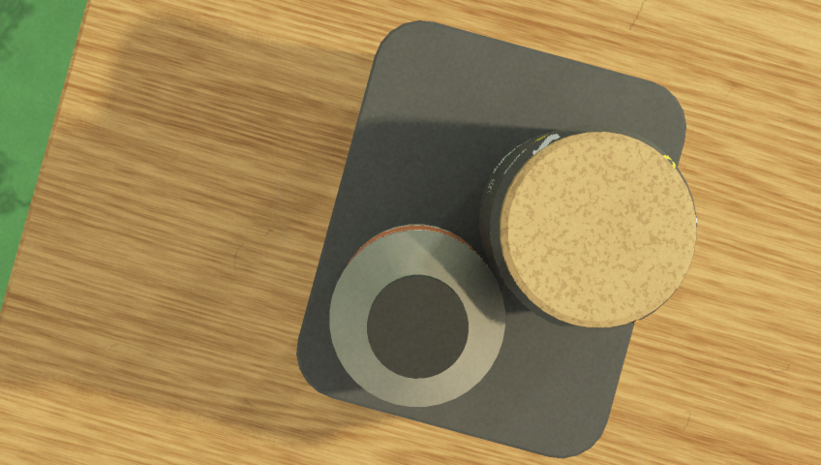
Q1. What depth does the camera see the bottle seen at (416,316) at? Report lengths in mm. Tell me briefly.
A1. Depth: 667 mm.

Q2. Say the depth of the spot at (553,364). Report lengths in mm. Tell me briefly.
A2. Around 791 mm.

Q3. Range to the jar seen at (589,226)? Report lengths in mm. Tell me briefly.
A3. Close to 655 mm.

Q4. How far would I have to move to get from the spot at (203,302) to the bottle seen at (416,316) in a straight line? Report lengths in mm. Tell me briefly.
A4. Straight line: 355 mm.

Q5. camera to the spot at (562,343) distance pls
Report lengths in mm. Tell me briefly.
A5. It's roughly 791 mm from the lens.

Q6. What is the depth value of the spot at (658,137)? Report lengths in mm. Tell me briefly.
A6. It's 789 mm away.

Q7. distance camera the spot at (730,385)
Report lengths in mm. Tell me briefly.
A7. It's roughly 1011 mm from the lens.

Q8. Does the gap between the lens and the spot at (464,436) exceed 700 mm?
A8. yes

